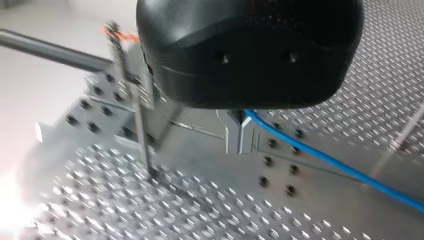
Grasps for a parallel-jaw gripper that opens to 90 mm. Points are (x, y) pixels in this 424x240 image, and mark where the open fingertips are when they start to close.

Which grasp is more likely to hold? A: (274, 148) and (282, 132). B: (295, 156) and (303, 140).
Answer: B

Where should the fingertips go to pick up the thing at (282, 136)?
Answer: [[293, 155], [301, 138]]

